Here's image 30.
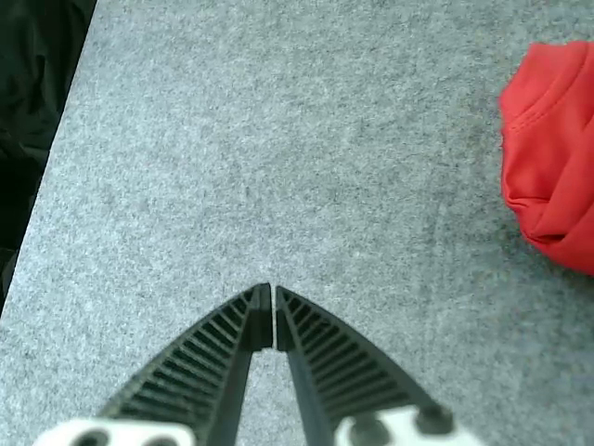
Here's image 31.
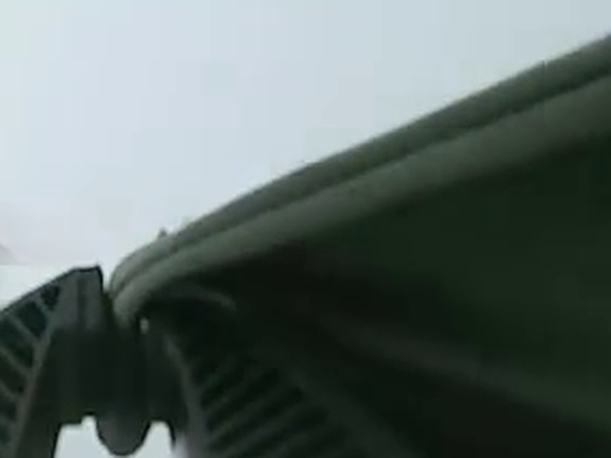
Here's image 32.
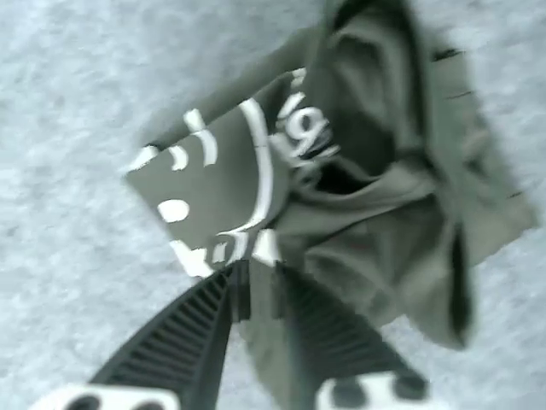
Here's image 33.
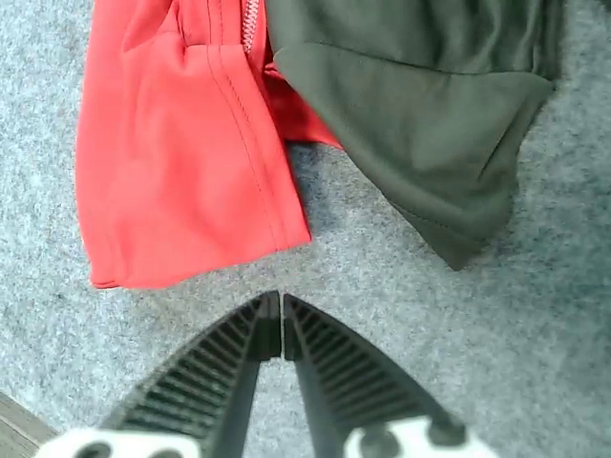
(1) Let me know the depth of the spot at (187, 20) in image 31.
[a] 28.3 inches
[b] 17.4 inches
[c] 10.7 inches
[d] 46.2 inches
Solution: b
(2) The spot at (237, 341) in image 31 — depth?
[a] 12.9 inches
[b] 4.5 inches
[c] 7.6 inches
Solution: b
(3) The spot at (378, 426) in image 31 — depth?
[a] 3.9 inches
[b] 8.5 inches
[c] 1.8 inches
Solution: a
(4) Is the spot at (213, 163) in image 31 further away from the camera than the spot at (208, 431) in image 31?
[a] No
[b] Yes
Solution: b
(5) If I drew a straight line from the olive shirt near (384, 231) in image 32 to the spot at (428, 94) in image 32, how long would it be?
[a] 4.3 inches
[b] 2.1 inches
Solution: b
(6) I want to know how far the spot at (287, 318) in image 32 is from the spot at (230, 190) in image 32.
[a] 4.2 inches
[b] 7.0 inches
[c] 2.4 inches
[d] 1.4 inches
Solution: c
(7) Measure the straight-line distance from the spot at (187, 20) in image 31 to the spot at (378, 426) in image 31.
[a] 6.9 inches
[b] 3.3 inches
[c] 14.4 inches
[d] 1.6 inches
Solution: c
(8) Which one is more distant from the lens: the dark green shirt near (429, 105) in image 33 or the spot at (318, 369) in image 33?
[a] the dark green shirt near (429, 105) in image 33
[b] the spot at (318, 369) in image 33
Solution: a
